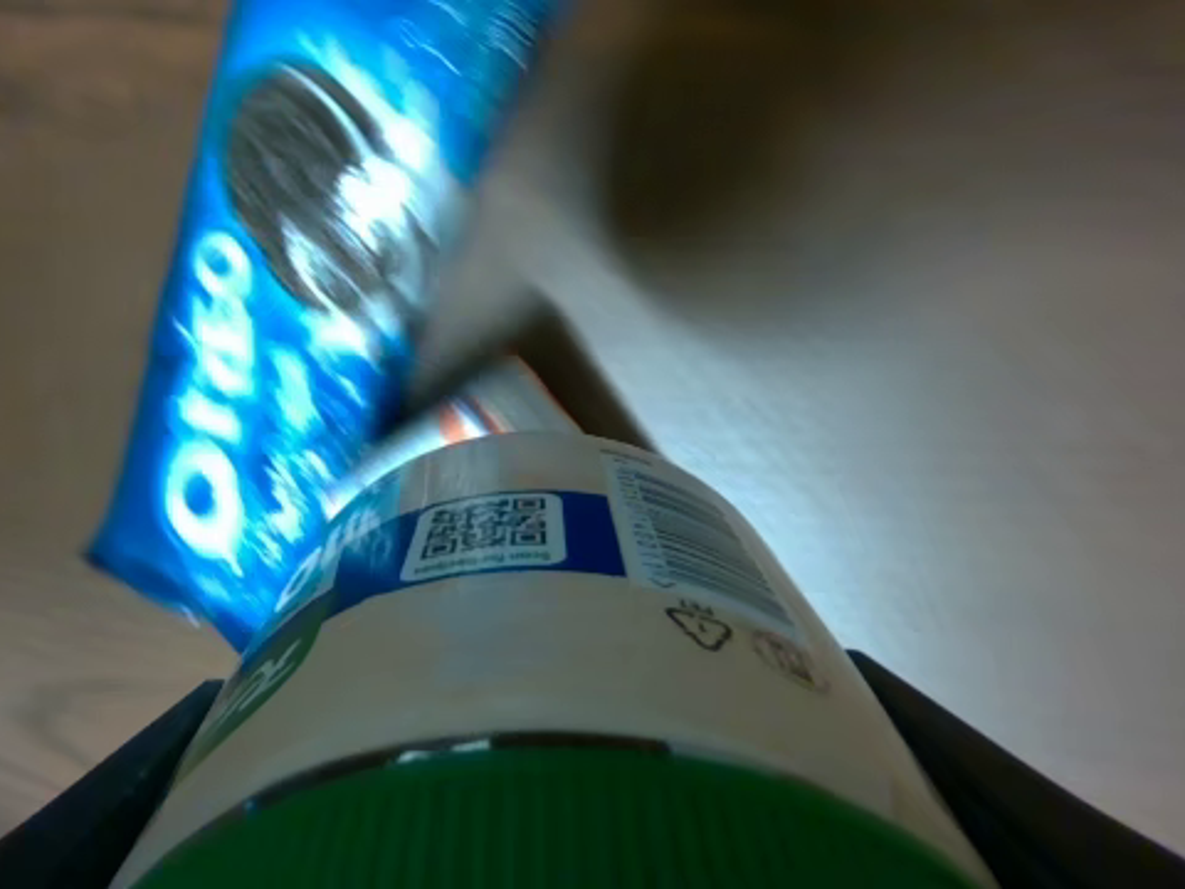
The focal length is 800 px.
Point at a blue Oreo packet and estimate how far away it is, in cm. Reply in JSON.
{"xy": [361, 85], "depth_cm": 14.1}
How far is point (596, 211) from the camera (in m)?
0.161
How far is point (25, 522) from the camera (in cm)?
26.2
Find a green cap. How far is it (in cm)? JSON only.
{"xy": [549, 816], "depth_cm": 4.6}
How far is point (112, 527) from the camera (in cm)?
22.2
